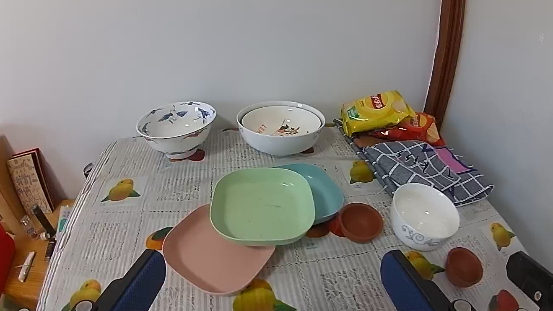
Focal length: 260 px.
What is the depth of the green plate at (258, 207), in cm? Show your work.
Physical span ~ 14.6 cm
Opposite edges: (210, 206), (314, 206)
Apparent span = 314 - 210 = 104 px
Distance from the camera = focal length * physical span / apparent span = 260 * 14.6 / 104 = 36.5 cm
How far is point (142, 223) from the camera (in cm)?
39.2
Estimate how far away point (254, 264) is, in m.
0.34
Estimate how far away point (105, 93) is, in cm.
54.6
